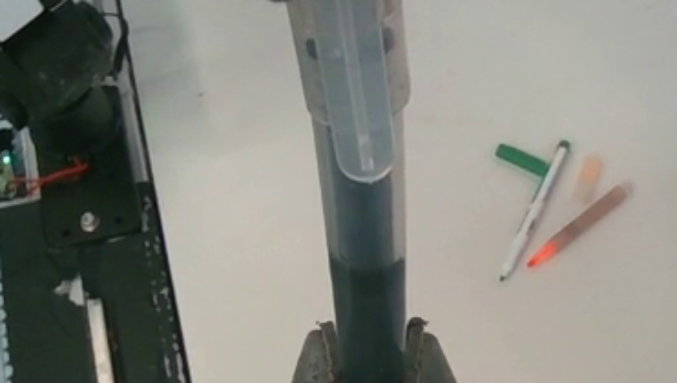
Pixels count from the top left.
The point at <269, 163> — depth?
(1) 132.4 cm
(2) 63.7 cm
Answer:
(2)
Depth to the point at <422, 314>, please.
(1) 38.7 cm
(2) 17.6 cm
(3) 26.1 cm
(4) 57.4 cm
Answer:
(4)
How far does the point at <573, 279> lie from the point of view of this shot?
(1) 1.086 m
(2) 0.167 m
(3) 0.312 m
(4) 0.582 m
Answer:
(4)
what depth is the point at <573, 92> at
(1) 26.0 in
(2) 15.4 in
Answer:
(1)
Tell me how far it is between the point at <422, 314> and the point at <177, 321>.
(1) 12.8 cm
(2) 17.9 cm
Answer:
(2)
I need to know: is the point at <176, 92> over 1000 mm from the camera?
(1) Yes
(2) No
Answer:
(2)
